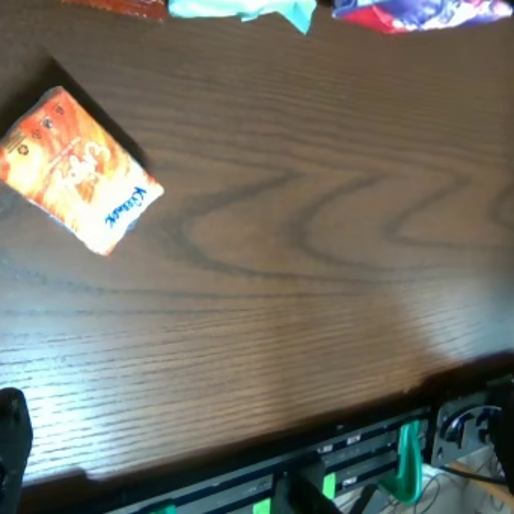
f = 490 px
Is it a move to the right to line the TCP up with the black rail? Answer yes or no. Answer: Yes.
In the eye-in-hand camera, how far vertically is the black rail from the gripper's approach line in centimetres? Leave out the unit. Use signs: + is up. Answer: -26.6
What's the spacing between the jaw tips and the orange box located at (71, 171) in centimetres? Leave out the unit. Answer: 18.2
The black rail — how far ahead of the fingertips along the approach axis in centimetres? Leave out the unit. Answer: 22.7
